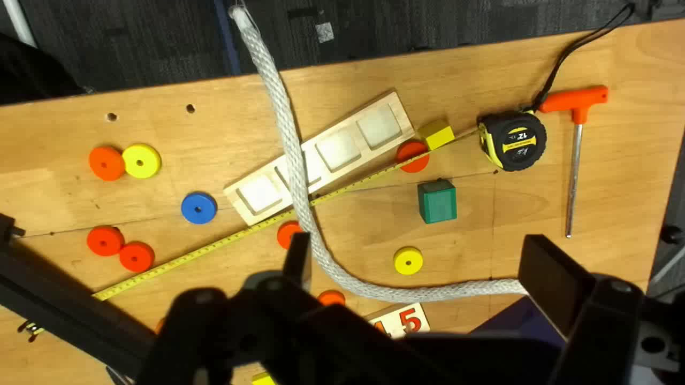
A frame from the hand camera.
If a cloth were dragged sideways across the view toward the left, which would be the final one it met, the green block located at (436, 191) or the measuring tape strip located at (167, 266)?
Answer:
the measuring tape strip
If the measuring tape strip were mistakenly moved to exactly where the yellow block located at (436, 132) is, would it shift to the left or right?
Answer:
right
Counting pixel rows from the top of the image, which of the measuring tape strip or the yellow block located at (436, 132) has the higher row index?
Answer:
the measuring tape strip
